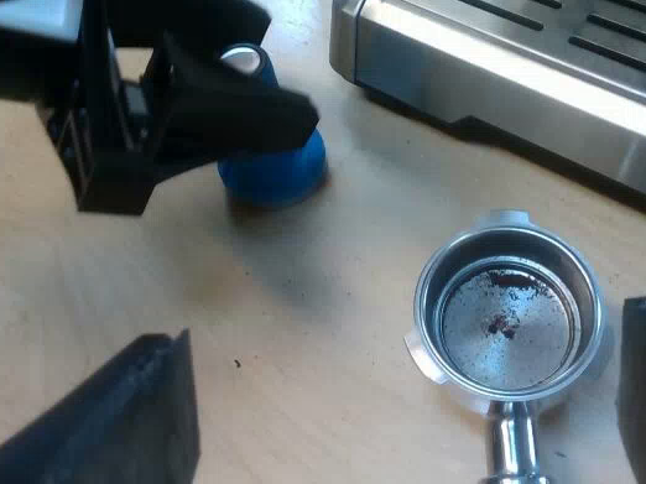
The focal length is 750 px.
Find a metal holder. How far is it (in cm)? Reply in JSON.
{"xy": [508, 311], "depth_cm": 25.9}
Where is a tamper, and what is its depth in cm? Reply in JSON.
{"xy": [276, 162], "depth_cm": 33.3}
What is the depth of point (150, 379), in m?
0.090
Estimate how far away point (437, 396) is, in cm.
29.1
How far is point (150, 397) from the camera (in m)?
0.090
